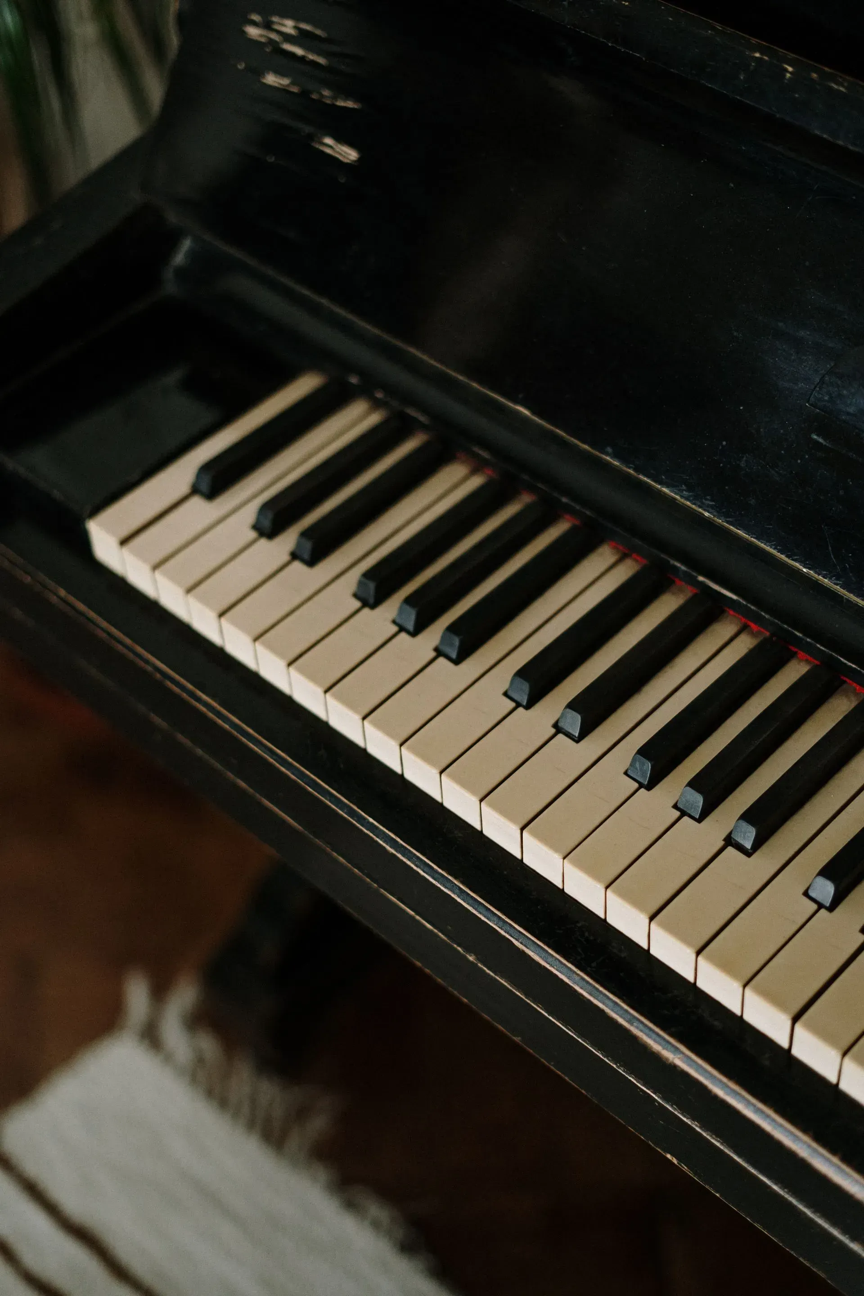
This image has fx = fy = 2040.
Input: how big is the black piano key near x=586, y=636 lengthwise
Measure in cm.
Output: Estimated 8.7 centimetres.
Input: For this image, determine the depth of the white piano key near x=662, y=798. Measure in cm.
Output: Close to 85.1 centimetres.
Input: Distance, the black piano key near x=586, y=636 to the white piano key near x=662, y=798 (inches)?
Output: Around 3.6 inches.
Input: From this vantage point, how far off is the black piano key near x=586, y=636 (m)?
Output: The camera is 0.903 metres from the black piano key near x=586, y=636.
